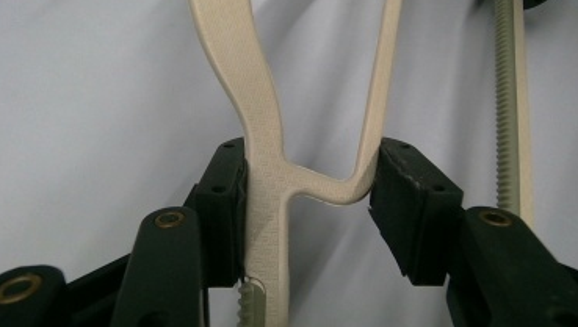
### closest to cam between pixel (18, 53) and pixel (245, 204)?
Pixel (245, 204).

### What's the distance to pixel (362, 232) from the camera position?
12.3 centimetres.

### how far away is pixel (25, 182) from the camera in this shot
11.5 centimetres.

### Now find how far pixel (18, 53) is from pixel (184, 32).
6.2 centimetres.

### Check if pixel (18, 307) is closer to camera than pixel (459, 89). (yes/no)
Yes.

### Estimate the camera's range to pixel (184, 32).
14.0 centimetres.

